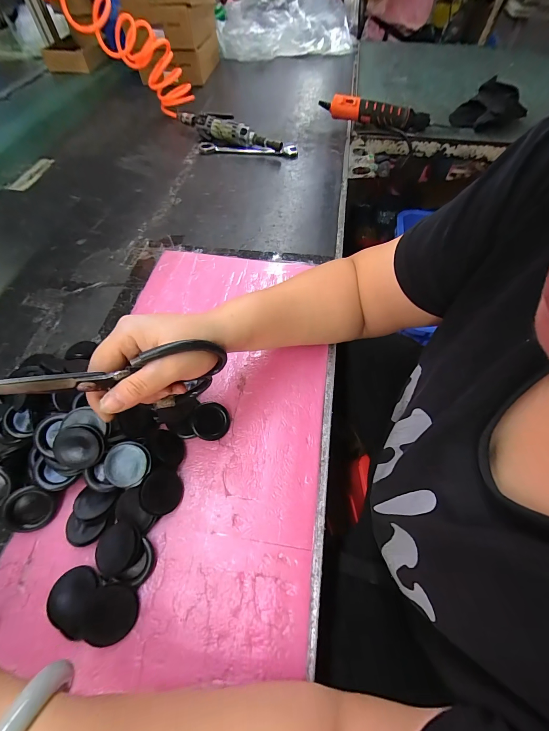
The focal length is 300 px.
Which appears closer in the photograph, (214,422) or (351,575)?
(214,422)

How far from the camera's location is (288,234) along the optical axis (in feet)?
1.716

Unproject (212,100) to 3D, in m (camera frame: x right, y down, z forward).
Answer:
(-0.180, -0.766, 0.854)

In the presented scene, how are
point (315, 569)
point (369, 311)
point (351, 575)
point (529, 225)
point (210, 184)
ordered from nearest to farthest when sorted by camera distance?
point (529, 225)
point (315, 569)
point (369, 311)
point (351, 575)
point (210, 184)

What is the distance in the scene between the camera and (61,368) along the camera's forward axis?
0.300 metres

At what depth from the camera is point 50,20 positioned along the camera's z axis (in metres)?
0.792

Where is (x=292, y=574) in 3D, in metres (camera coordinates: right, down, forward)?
(0.016, 0.189, 0.267)

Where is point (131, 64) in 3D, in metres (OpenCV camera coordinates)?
(-0.301, -0.635, 0.622)

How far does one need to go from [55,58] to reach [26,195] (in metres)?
0.605

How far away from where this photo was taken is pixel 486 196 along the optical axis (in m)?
0.208

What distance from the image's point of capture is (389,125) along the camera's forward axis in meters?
0.668

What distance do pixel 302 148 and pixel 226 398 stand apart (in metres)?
0.649

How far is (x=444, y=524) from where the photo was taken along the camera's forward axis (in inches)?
7.93

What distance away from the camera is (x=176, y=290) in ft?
1.461

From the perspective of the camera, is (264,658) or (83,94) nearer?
(264,658)

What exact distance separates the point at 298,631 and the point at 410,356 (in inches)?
16.31

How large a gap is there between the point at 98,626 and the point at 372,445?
419 millimetres

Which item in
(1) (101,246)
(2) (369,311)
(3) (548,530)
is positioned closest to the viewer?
(3) (548,530)

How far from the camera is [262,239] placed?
521 millimetres

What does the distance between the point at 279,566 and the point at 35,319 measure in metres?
0.450

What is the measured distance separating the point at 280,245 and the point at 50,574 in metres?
0.508

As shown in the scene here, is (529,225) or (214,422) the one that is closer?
(529,225)

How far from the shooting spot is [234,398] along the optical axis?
35.4cm
